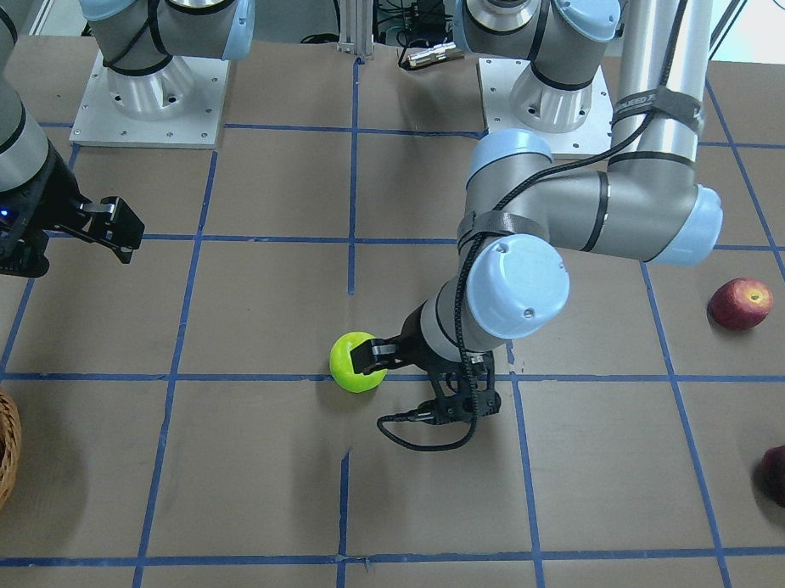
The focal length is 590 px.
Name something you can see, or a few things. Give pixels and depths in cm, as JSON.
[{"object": "rear aluminium frame post", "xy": [356, 37], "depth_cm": 116.1}]
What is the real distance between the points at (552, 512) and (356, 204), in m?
0.565
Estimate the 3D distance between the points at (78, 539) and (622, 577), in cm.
67.9
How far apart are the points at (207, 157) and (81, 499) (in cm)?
58.2
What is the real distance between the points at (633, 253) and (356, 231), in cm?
53.4
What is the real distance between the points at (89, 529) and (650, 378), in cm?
78.7
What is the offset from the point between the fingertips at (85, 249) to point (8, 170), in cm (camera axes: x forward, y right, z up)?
-18.8, 4.0, 4.8
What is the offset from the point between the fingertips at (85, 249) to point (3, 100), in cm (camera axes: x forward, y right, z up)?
-22.0, 5.8, 9.2
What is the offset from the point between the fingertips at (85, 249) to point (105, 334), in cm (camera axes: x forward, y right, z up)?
22.6, -8.9, -10.9
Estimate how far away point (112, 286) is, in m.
0.908
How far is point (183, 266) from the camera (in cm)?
93.5
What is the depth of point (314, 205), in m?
1.001
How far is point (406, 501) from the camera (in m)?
0.773
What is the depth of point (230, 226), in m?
0.980
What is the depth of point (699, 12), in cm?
52.0
